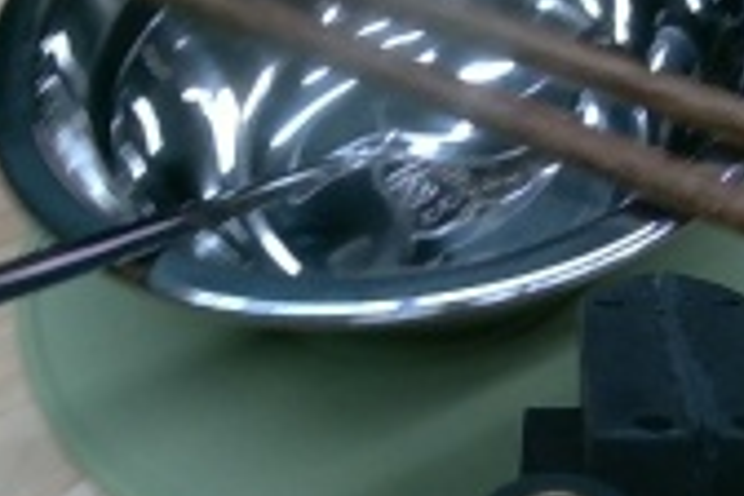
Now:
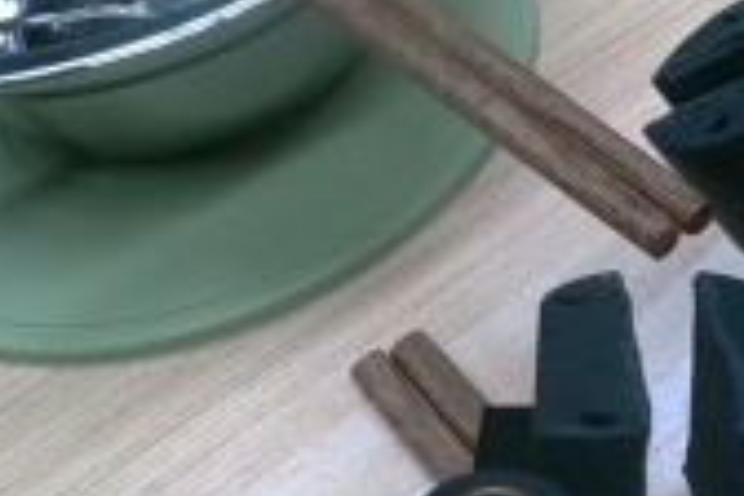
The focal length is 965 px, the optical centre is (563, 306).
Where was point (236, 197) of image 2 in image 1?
[486, 395]
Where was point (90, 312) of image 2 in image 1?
out of view
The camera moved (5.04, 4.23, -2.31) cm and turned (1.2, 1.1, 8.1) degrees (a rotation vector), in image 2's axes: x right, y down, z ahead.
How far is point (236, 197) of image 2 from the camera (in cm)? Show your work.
Same point in image 1: (486, 395)
Lens distortion: small
With the camera's turn undone = (486, 395) rotated by (-1.2, -1.1, -8.1) degrees = (482, 427)
Disparity in x = 482 - 236 = 246 px
Pixels from centre = 482 - 563 = -81 px
Depth = (focal length · move right - pixels from centre · move ahead) / disparity = (965 · 5.04 - (-81) · (-2.31)) / 246 = (4863.6 - 187.11) / 246 = 4676.49 / 246 = 19.0 cm
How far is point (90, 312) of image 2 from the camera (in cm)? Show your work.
Same point in image 1: out of view, so can't triangulate
Depth ≈ 17.8 cm
